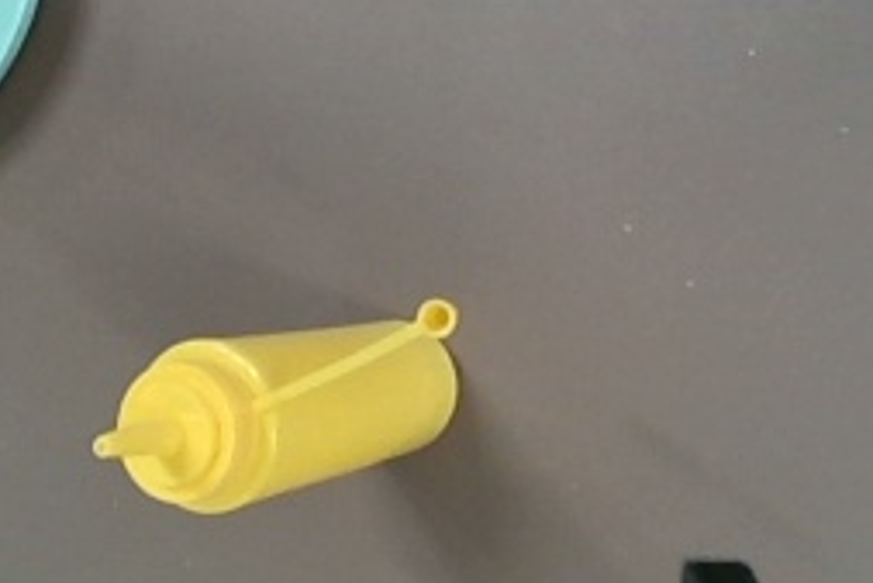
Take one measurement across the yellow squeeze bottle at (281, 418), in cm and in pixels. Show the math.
Real size ≈ 4.5 cm
Endpoints: (268, 335), (293, 488)
Size in the image = √((293 - 268)² + (488 - 335)²) = 155 px
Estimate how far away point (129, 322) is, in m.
0.544
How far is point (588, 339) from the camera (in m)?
0.464
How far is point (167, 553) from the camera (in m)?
0.526
